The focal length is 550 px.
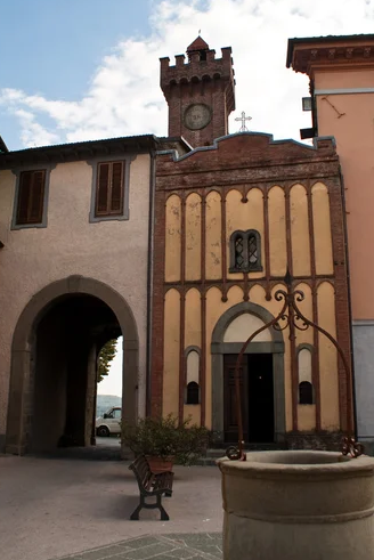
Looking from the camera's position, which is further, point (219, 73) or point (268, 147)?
point (219, 73)

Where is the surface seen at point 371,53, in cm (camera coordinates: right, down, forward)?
(547, -674, 1651)

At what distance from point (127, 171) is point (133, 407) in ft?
22.8

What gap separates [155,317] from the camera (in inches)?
586

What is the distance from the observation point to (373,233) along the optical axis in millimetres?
15262

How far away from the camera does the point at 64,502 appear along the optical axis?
8.90 metres

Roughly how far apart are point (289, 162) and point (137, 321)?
609cm

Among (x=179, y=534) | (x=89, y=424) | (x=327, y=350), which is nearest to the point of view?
(x=179, y=534)

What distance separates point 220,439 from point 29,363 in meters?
6.05

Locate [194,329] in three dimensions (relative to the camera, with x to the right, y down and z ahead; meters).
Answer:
(0.20, 1.33, 14.74)

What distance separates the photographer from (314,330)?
14330 millimetres

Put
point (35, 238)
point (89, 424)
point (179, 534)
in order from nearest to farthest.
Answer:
point (179, 534) < point (35, 238) < point (89, 424)

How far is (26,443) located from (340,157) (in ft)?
40.1

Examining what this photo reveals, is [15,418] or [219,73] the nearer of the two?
[15,418]

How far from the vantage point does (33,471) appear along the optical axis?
12416 millimetres

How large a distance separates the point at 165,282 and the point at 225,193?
3031 millimetres

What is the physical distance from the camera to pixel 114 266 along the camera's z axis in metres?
15.7

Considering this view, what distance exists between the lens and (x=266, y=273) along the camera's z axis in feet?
48.3

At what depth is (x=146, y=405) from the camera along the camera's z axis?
47.9ft

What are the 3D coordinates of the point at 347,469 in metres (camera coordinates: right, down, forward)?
(1.24, 1.47, 4.22)

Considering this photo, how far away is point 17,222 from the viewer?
16811mm

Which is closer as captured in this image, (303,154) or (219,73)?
(303,154)

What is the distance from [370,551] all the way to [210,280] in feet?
35.7
